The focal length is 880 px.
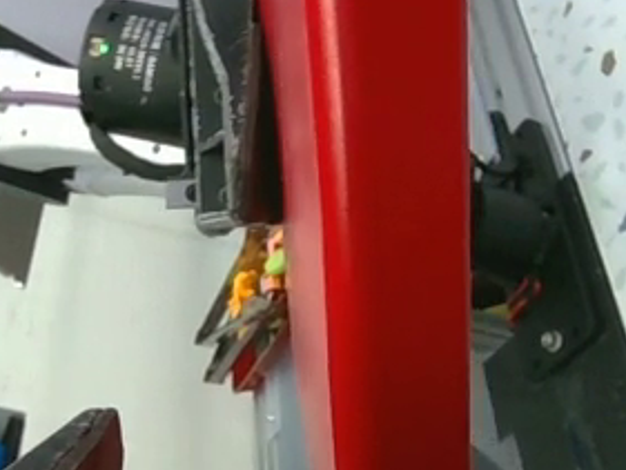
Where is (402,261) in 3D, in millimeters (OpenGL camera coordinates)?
(8, -2, -77)

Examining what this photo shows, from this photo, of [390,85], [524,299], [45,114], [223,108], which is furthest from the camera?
[524,299]

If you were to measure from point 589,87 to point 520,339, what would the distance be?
182 millimetres

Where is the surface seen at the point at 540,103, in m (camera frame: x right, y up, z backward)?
(0.169, 0.097, -0.675)

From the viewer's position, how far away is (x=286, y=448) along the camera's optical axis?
0.957 metres

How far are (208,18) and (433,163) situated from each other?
17.5 centimetres

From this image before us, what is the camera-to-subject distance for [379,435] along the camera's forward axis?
82 millimetres

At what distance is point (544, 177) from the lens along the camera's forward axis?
635mm

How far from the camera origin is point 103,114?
14.28 inches

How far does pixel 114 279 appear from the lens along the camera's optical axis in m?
2.751

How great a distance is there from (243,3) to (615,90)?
0.426 metres

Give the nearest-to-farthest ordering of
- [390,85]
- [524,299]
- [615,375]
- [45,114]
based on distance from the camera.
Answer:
1. [390,85]
2. [45,114]
3. [615,375]
4. [524,299]

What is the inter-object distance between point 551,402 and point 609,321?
6.8cm

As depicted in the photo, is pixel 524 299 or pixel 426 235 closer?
pixel 426 235

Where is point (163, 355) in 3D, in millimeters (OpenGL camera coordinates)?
(-462, -372, -2669)

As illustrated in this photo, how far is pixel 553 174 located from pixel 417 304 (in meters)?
0.576

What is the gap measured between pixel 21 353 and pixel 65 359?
130 millimetres

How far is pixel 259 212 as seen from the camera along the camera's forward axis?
21.1 cm

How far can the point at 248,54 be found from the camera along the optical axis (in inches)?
8.74

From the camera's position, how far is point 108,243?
281.8 cm

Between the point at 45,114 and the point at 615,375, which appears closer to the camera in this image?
the point at 45,114

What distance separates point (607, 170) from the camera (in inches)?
23.20

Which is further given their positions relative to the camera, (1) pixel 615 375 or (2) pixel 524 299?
(2) pixel 524 299
